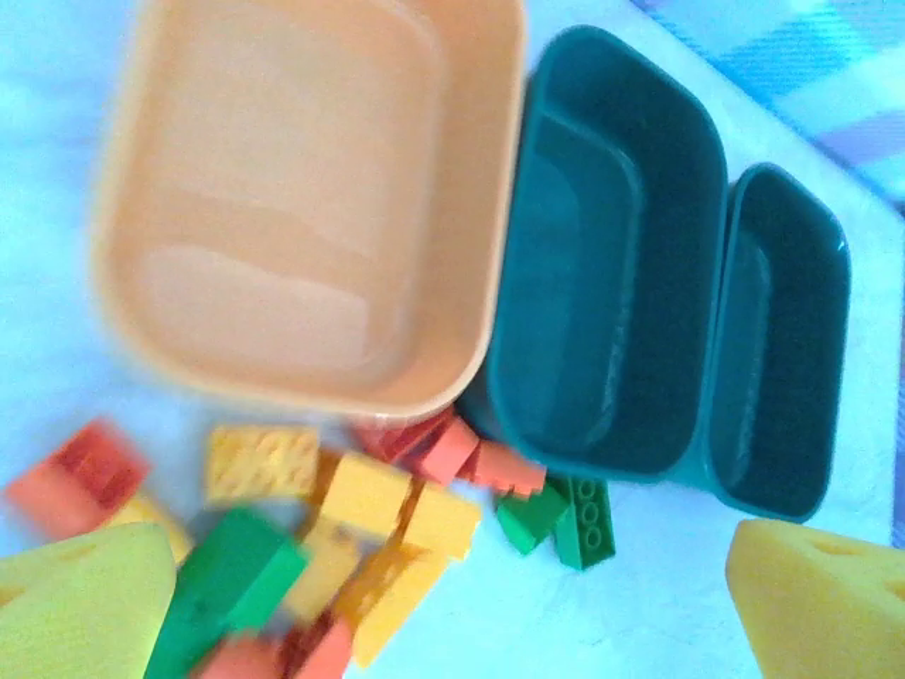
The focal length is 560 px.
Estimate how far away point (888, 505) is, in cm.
60.9
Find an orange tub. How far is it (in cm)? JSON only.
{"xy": [303, 201], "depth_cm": 27.9}
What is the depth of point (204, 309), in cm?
25.3
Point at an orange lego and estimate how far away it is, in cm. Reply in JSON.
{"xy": [256, 463], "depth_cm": 24.5}
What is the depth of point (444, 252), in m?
0.292
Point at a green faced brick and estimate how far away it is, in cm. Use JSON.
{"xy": [529, 519], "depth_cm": 31.8}
